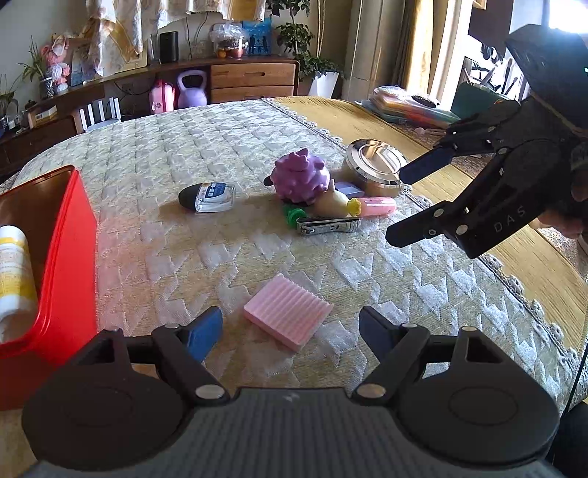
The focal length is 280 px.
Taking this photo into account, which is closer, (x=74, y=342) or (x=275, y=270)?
(x=74, y=342)

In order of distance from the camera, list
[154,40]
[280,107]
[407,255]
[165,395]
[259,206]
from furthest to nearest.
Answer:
[154,40] > [280,107] > [259,206] > [407,255] > [165,395]

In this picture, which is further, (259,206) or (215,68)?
(215,68)

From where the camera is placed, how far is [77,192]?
0.172 meters

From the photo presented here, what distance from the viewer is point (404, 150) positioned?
0.401 metres

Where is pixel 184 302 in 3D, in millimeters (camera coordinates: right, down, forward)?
(-71, 38, 171)

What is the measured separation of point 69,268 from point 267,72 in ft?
5.236

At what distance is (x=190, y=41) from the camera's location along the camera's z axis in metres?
1.328

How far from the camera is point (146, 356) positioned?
0.081 meters

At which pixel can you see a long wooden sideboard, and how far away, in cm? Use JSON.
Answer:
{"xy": [254, 79], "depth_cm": 136.7}

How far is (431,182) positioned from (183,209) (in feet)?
1.012

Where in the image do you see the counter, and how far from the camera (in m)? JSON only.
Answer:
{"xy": [220, 128], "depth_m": 0.396}

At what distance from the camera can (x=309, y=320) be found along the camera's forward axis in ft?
0.542

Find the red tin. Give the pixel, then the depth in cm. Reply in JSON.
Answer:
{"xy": [70, 257], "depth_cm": 13.2}

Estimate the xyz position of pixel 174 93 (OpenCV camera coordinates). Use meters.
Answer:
(-0.670, -0.867, 1.300)

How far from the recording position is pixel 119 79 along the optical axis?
3.676 feet

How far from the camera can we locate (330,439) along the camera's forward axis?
0.143 feet

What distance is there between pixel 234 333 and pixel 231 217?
114 mm

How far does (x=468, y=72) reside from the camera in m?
1.334

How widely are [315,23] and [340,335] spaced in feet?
6.138
